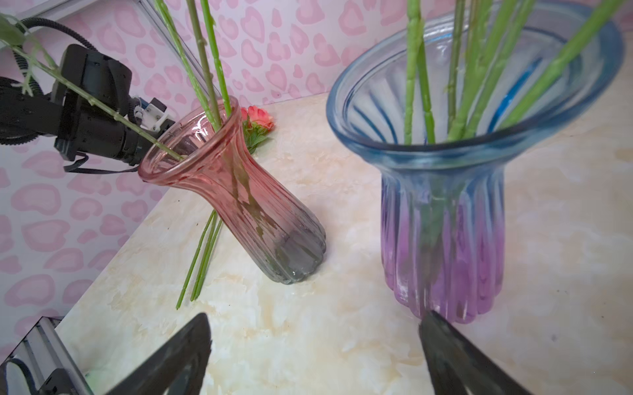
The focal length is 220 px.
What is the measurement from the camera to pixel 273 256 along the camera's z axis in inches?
10.19

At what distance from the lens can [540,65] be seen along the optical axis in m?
0.09

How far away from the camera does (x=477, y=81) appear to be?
91mm

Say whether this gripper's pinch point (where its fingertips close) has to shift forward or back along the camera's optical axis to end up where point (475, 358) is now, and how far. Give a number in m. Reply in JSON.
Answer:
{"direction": "back", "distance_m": 0.028}

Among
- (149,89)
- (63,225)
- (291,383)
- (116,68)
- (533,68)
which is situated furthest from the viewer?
(149,89)

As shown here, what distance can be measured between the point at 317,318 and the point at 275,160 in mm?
339

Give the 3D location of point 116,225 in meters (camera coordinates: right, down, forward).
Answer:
(-0.557, 0.071, 0.621)

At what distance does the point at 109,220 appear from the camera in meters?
0.61

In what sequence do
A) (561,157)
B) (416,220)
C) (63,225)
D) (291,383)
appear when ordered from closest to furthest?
(416,220) → (291,383) → (561,157) → (63,225)

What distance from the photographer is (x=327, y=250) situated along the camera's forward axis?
0.32m

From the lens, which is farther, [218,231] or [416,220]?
[218,231]

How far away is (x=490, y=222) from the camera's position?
0.13 meters

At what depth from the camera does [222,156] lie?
174 mm

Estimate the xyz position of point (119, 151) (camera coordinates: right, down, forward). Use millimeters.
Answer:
(-285, -64, 323)

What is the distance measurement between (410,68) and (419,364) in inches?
9.32

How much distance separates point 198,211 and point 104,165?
1.051ft

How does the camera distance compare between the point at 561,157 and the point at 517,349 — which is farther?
the point at 561,157

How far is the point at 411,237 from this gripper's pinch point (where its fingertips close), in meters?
0.09

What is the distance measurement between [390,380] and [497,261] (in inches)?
5.68

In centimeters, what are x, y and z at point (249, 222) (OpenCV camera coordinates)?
(-6.6, 2.3, 22.6)

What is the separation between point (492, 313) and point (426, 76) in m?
0.21

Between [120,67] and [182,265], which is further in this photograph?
[182,265]

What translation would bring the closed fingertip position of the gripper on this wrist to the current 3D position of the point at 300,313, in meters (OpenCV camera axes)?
(-0.018, 0.088, 0.189)

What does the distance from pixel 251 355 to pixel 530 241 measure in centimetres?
34.0

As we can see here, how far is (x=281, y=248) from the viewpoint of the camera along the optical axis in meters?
0.26

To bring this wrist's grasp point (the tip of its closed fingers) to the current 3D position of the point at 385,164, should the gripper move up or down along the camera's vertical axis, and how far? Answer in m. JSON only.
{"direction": "up", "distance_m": 0.062}

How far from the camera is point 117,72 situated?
0.997 feet
